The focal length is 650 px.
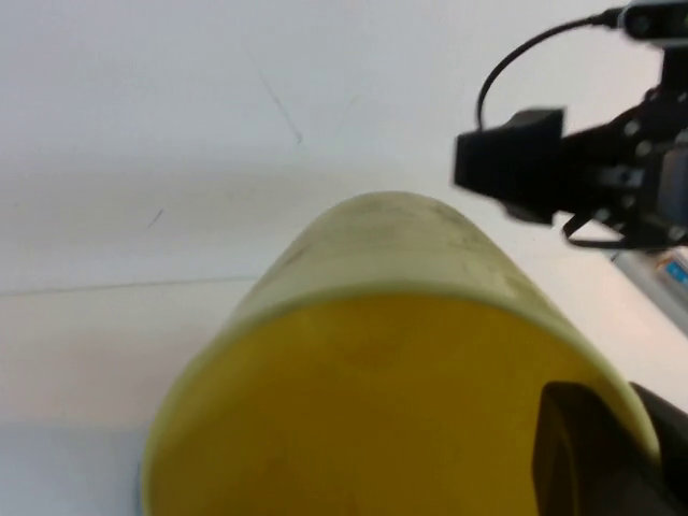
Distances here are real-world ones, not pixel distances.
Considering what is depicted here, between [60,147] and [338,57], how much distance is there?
24.1 cm

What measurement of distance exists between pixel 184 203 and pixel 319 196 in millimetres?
153

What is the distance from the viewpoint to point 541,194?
0.300 m

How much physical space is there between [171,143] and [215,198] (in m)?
0.084

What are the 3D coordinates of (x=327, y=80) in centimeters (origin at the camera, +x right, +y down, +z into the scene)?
(-1.1, -16.7, 58.2)

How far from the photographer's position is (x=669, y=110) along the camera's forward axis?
0.284m

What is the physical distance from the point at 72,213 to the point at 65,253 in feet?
0.156

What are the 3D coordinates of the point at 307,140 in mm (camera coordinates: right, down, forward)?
(-31, -122, 626)

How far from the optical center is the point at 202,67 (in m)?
0.516

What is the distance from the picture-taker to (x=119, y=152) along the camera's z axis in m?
0.531

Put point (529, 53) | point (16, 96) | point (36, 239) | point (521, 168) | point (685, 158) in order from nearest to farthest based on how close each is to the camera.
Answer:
point (685, 158)
point (521, 168)
point (16, 96)
point (36, 239)
point (529, 53)

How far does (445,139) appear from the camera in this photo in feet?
2.365

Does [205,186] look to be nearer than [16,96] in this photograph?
No

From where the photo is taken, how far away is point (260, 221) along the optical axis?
67.9cm

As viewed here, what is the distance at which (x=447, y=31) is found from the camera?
606mm

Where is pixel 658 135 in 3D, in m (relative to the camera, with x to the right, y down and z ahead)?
(0.137, -0.057, 0.283)

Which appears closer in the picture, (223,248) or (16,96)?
(16,96)

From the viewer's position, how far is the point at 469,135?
0.267 m

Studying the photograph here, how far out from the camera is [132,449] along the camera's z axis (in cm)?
53.4

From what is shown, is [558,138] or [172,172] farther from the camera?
[172,172]

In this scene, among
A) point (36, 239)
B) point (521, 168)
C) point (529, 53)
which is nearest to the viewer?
point (521, 168)

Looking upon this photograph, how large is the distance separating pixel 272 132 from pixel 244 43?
3.78 inches

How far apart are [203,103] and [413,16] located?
0.655ft
